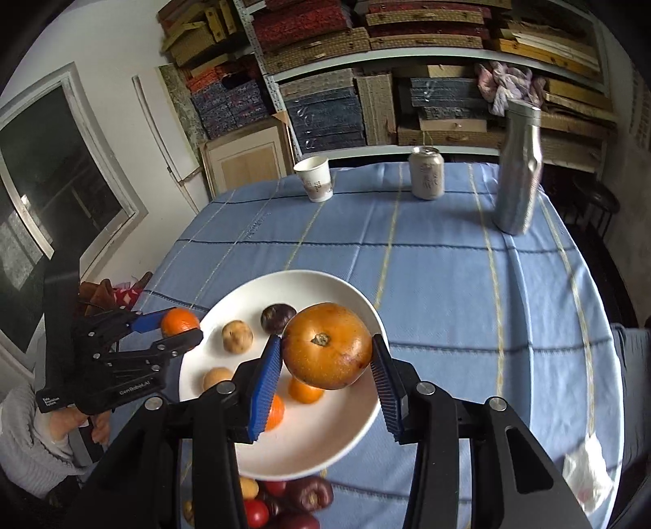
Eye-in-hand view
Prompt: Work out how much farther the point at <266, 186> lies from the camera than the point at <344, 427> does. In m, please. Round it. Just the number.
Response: 0.45

